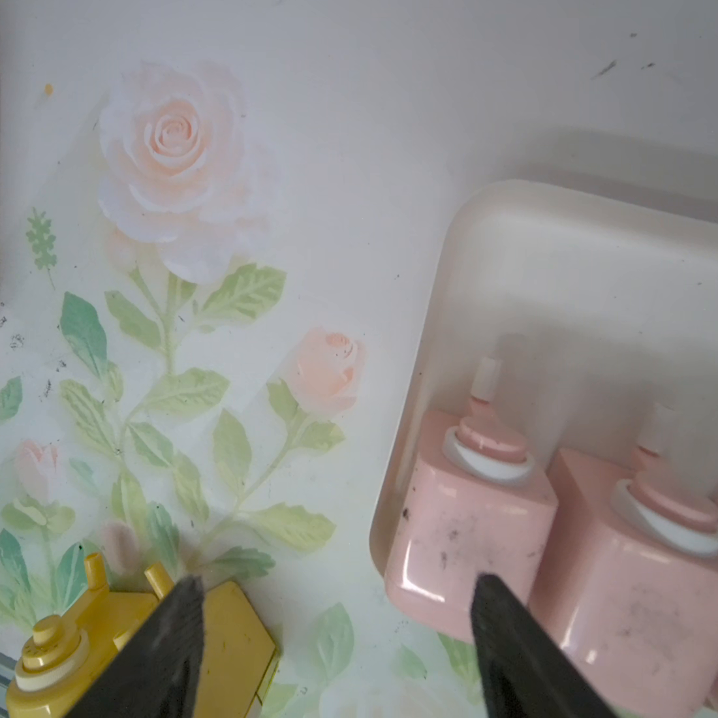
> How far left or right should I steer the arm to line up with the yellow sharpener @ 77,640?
15.0 cm left.
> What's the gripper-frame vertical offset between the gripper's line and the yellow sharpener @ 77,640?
Moving 16.5 cm down aligns it.
